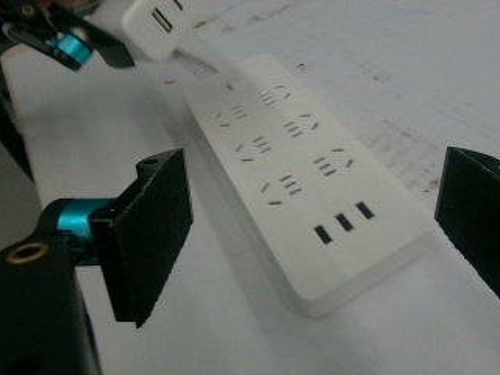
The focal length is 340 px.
Would you mind estimating how wide the white power strip at (339, 217) is (centimetres)? Return JSON.

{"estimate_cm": 8.3}

Checking: how far is the white power strip at (339, 217) from my camera right now (centimetres)? Return JSON.

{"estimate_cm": 19.2}

How far away from the viewer does the charger sit (centimetres)? Return JSON.

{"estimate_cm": 19.8}

